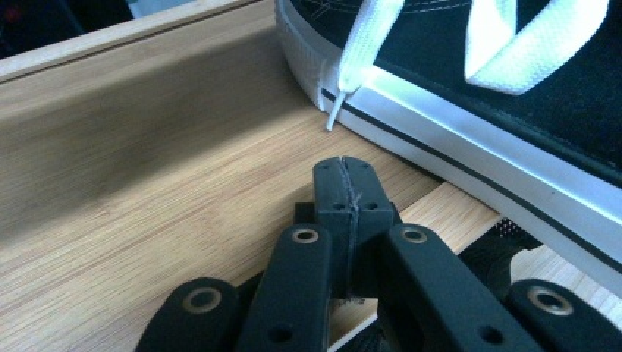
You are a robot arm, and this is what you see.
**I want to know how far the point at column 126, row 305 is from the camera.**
about 9.5 centimeters

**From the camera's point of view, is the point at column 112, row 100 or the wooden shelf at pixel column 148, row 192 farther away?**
the point at column 112, row 100

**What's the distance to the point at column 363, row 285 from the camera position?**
about 7.7 centimeters

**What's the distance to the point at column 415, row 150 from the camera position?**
about 11.6 centimeters

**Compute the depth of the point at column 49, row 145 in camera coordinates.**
about 14.2 centimeters

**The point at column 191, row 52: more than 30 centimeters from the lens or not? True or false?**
false

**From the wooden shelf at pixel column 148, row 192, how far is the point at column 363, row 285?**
about 9.0 centimeters

